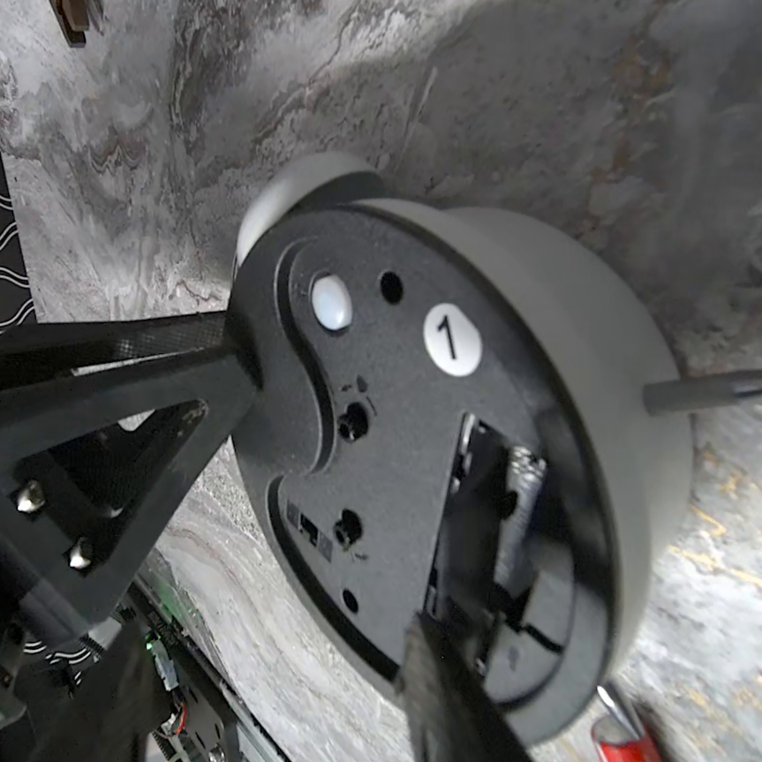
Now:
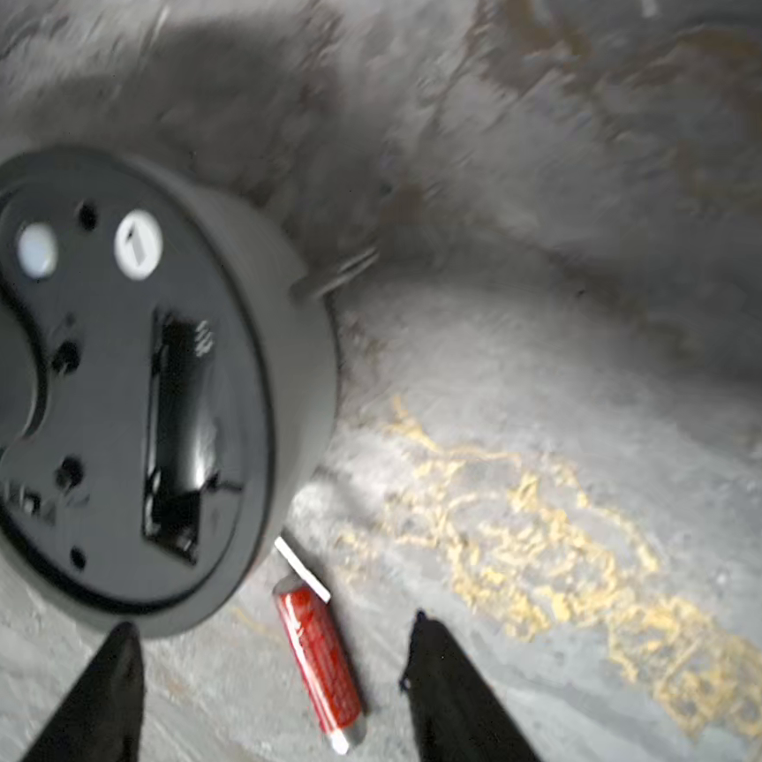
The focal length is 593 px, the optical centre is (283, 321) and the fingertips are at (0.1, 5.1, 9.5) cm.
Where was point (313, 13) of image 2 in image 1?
[633, 54]
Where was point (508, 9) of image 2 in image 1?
out of view
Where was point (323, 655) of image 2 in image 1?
out of view
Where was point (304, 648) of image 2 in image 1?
out of view
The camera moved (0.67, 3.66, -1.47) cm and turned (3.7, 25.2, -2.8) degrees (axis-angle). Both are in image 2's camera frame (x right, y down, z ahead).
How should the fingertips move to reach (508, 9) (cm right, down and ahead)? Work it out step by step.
In image 1: out of view, so can't triangulate
Depth: about 13.5 cm
Right of the camera: about 5.1 cm
Down from the camera: about -6.6 cm
Offset = (right, down, depth) - fingertips = (5.1, -6.6, 13.5) - (0.1, 5.1, 9.5) = (5.0, -11.7, 4.0) cm
Would the fingertips close on that exact spot? no
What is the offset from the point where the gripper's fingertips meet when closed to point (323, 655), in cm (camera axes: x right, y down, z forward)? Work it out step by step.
In image 1: out of view, so can't triangulate
Depth: about 17.8 cm
Right of the camera: about 1.2 cm
Down from the camera: about 9.4 cm
Offset = (right, down, depth) - fingertips = (1.2, 9.4, 17.8) - (0.1, 5.1, 9.5) = (1.1, 4.3, 8.3) cm
Would the fingertips close on that exact spot? no
